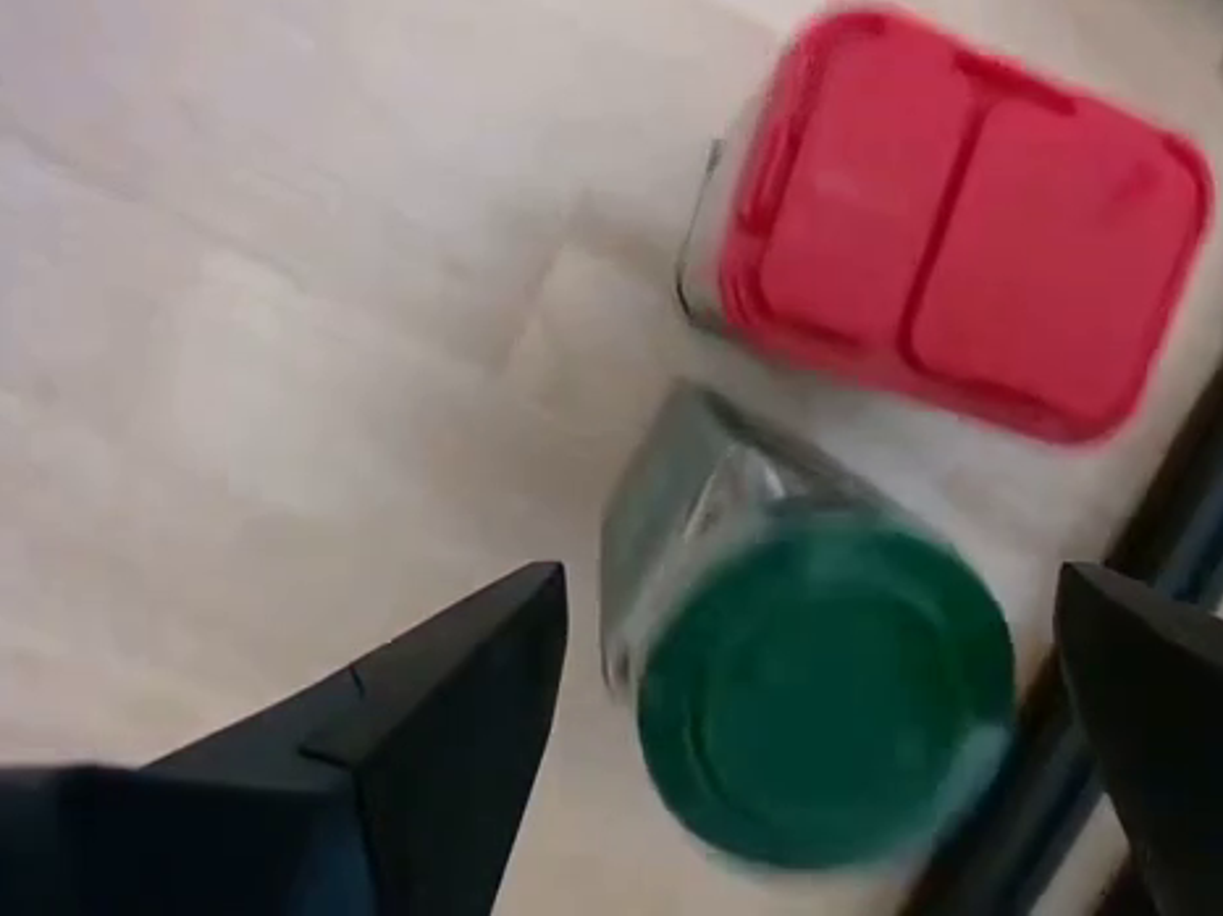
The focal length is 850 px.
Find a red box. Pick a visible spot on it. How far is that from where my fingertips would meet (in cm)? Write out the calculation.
Where the fingertips would meet: pixel (813, 594), depth ~ 10.9 cm
Red box: pixel (951, 224), depth ~ 11.3 cm
Forward = object depth - fingertip depth = 11.3 - 10.9 = 0.4 cm
Right of the fingertips ~ 1.9 cm
Down from the fingertips ~ -4.8 cm
Straight-line distance = sqrt(forward**2 + right**2 + down**2) = sqrt(0.4**2 + 1.9**2 + (-4.8)**2) = 5.2 cm
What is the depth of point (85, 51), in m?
0.165
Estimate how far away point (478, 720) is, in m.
0.078
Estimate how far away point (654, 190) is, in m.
0.184
